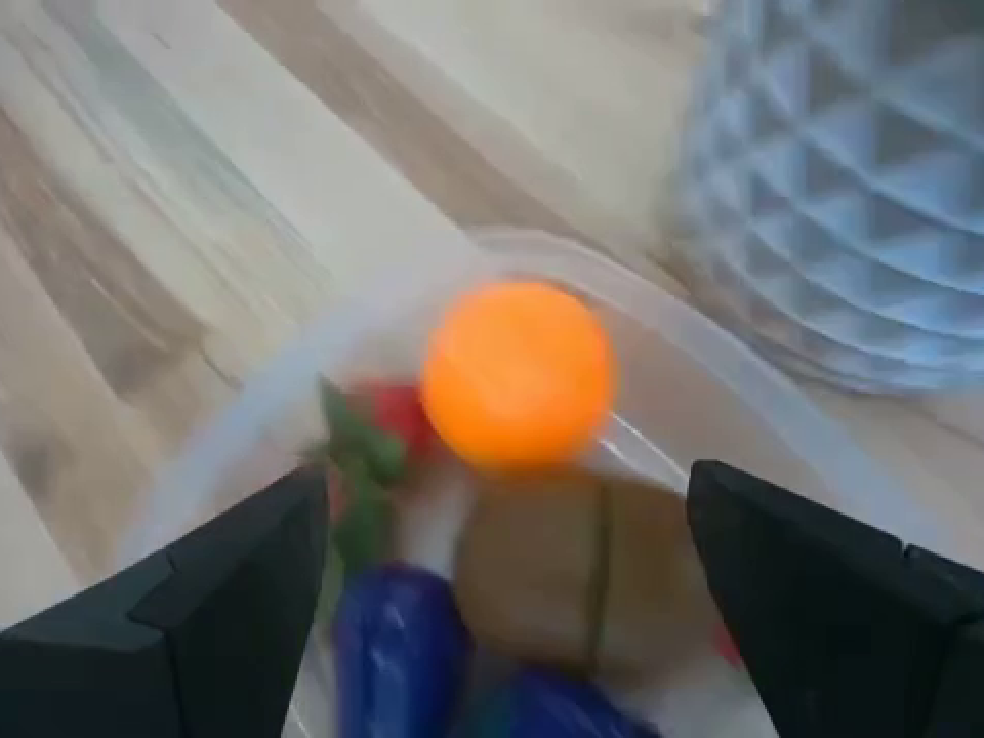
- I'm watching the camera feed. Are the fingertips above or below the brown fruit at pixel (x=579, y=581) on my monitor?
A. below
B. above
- B
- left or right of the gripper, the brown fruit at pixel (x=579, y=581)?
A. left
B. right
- B
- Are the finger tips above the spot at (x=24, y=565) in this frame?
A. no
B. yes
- B
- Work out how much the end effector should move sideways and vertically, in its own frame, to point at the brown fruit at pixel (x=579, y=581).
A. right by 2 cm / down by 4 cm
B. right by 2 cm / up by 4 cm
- A
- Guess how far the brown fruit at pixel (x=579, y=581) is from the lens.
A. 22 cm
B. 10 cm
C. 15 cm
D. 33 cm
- C
